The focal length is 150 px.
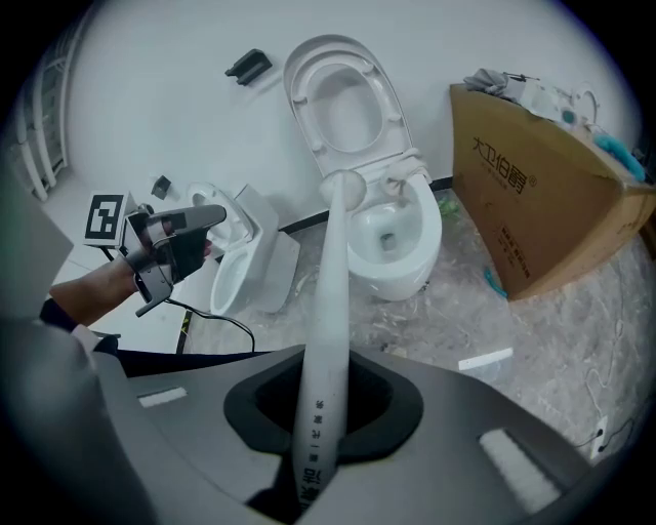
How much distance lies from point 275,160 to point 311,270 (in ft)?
2.449

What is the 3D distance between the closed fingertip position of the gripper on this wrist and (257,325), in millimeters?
1124

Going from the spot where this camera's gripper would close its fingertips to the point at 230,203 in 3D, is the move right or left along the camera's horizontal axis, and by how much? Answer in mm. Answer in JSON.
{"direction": "left", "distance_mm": 482}

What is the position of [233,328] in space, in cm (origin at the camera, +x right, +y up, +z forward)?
(-79.0, -53.0, 114.5)

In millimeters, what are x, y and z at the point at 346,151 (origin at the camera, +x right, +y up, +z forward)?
(76, 435, 511)

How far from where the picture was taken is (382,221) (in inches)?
26.52

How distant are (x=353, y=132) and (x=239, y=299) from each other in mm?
897

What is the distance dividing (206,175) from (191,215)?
1138 mm

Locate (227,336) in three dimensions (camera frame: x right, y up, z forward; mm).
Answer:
(-855, -609, 1131)

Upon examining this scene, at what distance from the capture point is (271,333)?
3.141 ft

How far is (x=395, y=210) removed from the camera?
24.81 inches

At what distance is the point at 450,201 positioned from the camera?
779 mm

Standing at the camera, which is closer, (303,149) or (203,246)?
(203,246)

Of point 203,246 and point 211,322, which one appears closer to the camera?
point 203,246

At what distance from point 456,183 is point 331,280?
1175 mm

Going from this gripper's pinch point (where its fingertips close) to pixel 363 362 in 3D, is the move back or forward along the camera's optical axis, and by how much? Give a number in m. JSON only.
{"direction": "back", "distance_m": 0.030}

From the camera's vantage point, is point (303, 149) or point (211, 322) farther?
point (211, 322)

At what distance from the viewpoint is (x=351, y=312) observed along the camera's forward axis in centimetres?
79.8

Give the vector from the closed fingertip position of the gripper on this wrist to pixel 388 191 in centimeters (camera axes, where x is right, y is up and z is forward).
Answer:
(23.0, 32.1, 39.9)

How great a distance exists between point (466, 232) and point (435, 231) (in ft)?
2.016

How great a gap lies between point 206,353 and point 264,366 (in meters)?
1.760

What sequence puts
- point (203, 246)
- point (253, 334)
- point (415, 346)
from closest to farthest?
1. point (203, 246)
2. point (415, 346)
3. point (253, 334)

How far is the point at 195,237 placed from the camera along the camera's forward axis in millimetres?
171

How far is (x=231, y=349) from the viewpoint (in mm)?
1048

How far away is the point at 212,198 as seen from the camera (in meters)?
0.652

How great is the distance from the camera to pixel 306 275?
106.2 centimetres

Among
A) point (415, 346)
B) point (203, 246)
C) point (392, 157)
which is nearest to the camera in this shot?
point (203, 246)
